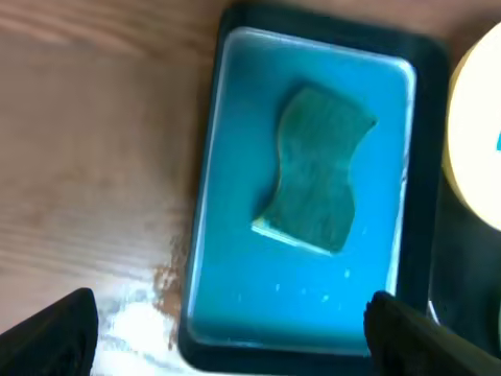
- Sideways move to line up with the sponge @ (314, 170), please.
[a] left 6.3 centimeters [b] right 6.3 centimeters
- b
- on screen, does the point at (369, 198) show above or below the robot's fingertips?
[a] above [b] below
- a
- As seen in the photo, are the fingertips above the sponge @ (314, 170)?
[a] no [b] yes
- a
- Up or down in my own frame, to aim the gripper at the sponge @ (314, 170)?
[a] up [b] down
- b
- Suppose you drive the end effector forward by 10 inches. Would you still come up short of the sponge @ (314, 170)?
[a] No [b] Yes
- a
